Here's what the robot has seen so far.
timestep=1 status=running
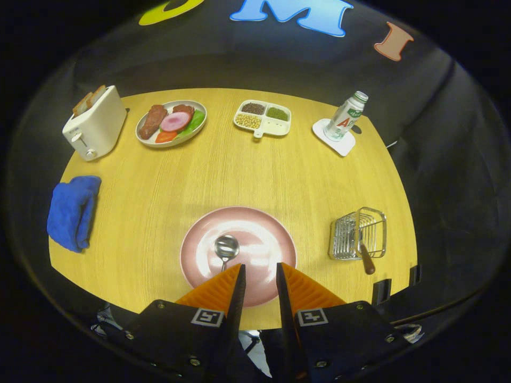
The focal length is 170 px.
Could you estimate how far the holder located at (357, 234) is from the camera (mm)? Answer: 232
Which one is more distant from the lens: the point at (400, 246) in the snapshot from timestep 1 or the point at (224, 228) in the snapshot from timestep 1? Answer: point at (400, 246) in the snapshot from timestep 1
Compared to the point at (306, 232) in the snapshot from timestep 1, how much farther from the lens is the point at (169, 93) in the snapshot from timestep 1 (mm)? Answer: 177
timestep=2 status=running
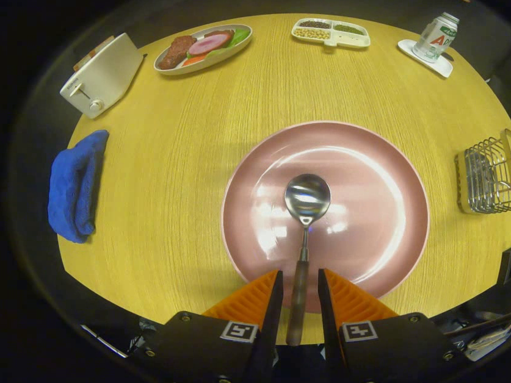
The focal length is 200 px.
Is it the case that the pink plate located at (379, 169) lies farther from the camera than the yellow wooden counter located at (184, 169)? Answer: No
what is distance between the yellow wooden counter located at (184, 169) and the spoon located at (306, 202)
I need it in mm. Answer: 139
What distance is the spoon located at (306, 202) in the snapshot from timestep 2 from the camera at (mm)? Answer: 168
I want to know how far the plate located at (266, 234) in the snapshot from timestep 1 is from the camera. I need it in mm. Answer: 287
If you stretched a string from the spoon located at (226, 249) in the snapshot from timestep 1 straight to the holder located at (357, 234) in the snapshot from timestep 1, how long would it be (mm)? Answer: 210
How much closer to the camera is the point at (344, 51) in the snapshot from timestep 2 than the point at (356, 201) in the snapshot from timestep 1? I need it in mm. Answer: 130
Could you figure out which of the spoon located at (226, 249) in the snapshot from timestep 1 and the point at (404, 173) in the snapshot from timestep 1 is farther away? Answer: point at (404, 173) in the snapshot from timestep 1
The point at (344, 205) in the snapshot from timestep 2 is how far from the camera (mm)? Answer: 171
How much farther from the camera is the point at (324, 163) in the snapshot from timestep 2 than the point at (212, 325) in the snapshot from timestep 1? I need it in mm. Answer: 124
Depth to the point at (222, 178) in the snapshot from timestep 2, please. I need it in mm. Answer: 204
